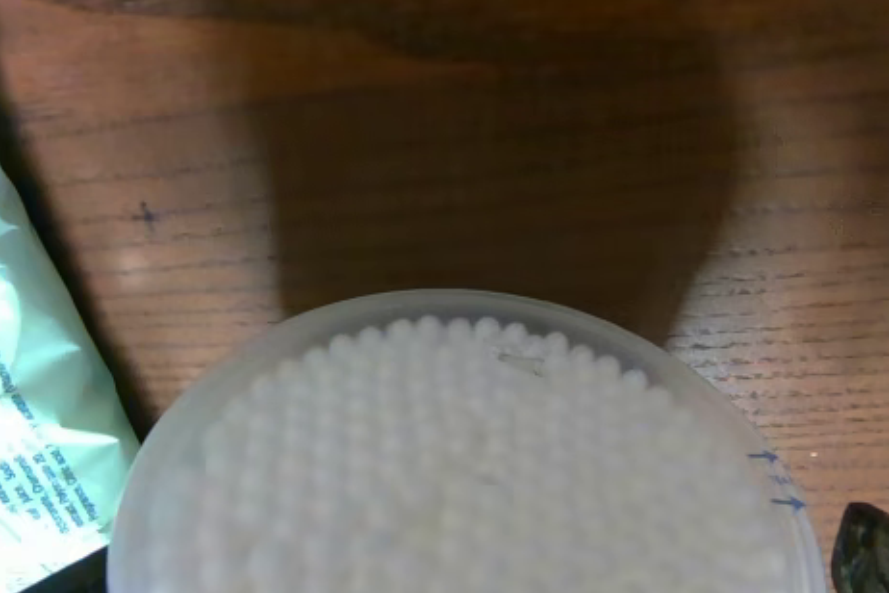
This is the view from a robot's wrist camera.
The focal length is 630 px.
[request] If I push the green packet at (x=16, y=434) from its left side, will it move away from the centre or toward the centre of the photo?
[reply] Toward the centre.
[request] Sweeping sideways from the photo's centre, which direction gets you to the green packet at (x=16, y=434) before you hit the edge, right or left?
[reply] Left.
